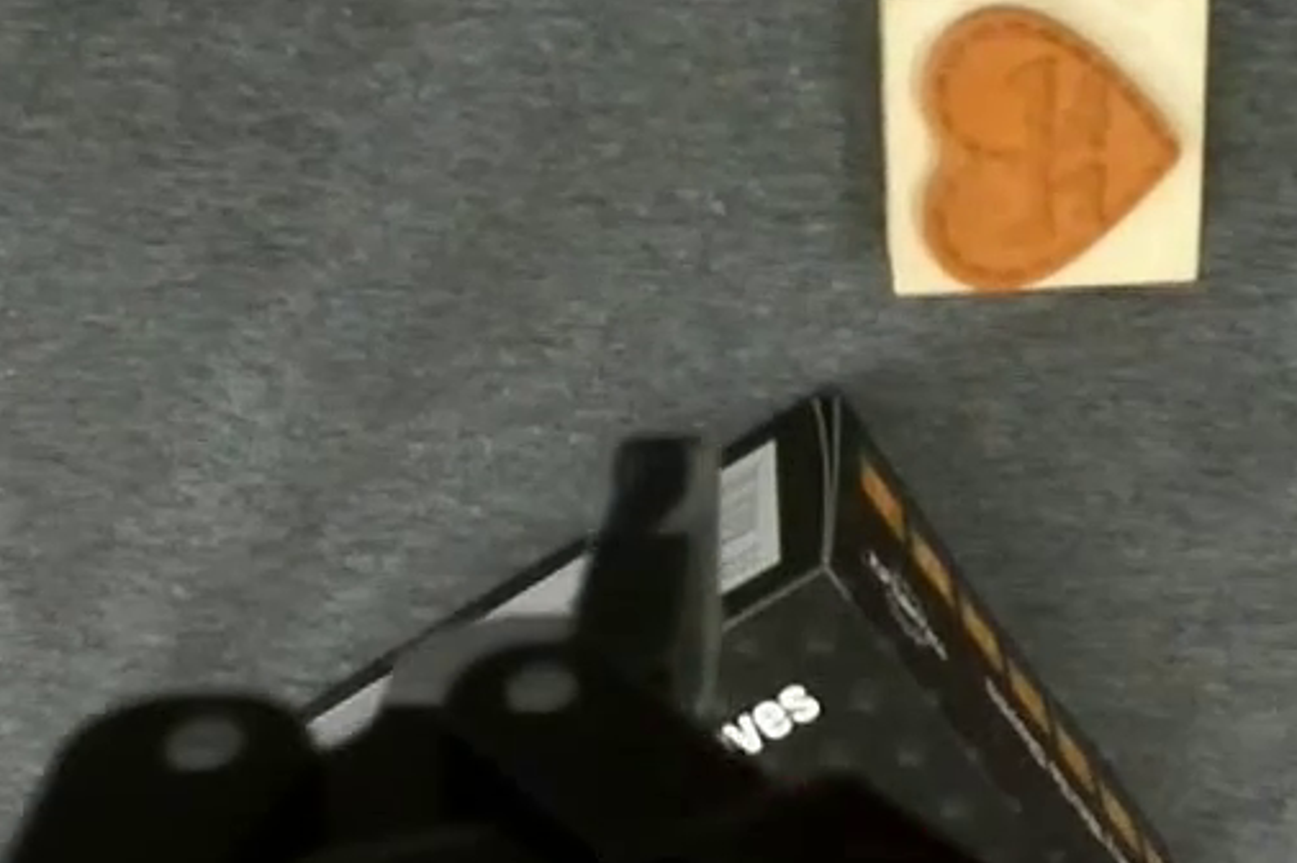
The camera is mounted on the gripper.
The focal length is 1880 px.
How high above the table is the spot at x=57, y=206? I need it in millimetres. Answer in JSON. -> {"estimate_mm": 0}
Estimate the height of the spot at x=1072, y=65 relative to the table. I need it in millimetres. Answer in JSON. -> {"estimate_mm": 19}
